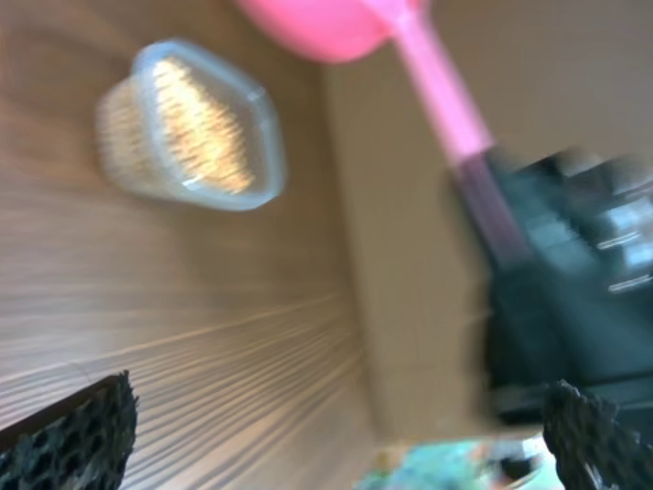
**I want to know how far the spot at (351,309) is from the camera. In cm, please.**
I'd estimate 74.3 cm.

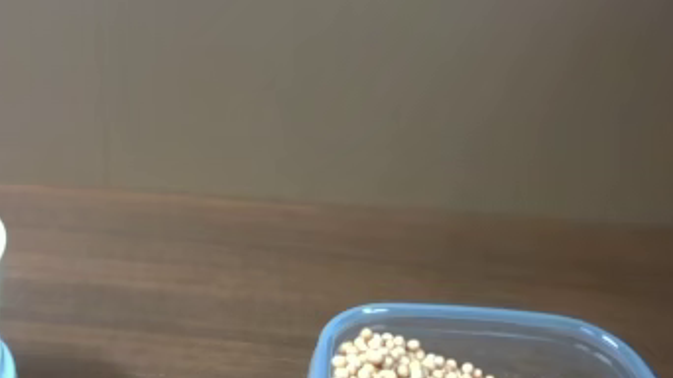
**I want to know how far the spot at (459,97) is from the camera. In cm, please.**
I'd estimate 59.6 cm.

